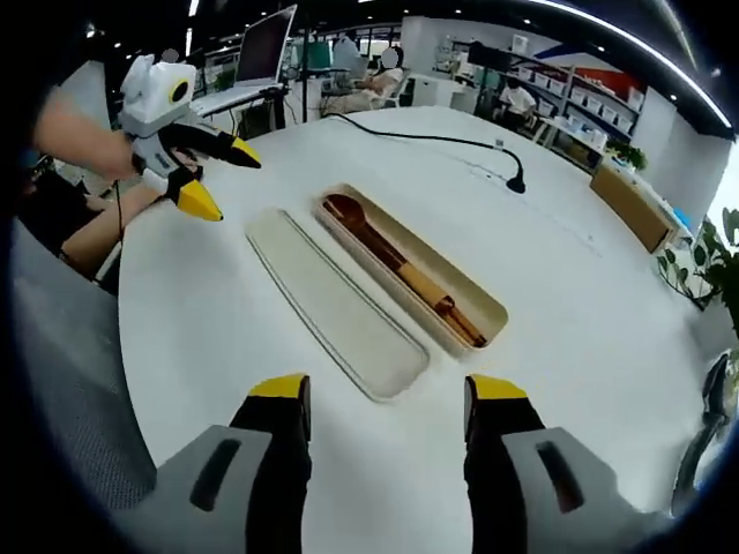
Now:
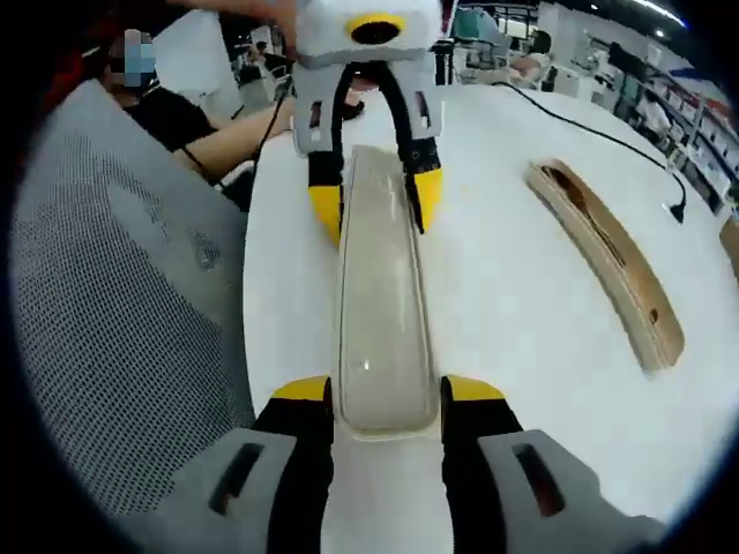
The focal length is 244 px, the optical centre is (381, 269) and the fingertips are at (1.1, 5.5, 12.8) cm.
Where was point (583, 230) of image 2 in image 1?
[354, 245]
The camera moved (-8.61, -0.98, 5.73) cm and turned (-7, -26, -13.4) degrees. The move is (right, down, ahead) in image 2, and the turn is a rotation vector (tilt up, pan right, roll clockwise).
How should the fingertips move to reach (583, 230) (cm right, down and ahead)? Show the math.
Same point in image 1: (354, 245)
Lens distortion: too large to triangulate
Depth ≈ 15.0 cm
Right of the camera ≈ 16.9 cm
Down from the camera ≈ -3.3 cm
From the fingertips = (right, down, depth) - fingertips = (16.9, -3.3, 15.0) - (1.1, 5.5, 12.8) = (15.8, -8.8, 2.2) cm
Between the fingers? no
